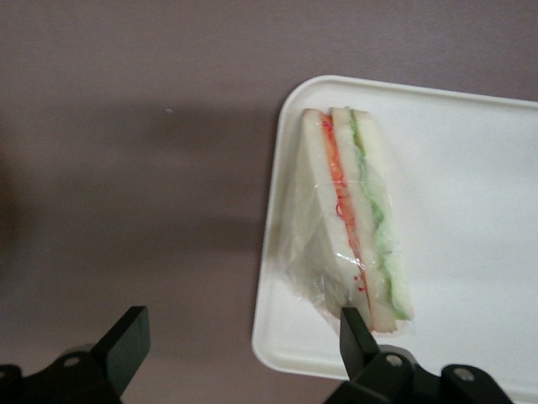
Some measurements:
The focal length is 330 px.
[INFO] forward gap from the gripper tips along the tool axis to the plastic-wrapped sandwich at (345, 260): 0.4 in
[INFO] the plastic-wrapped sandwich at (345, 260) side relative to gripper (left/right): Right
